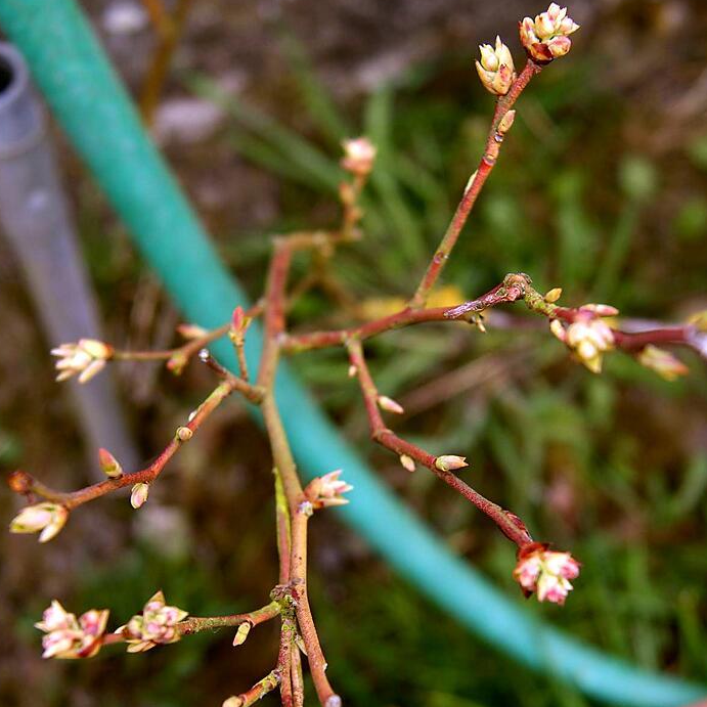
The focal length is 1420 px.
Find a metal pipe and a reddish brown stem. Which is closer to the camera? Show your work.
Metal pipe: pixel (35, 214), depth ≈ 37.9 cm
Reddish brown stem: pixel (473, 185), depth ≈ 29.3 cm
Comparison: 29.3 < 37.9
Answer: reddish brown stem
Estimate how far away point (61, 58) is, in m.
0.330
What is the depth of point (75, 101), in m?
0.340
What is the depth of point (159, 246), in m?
0.385
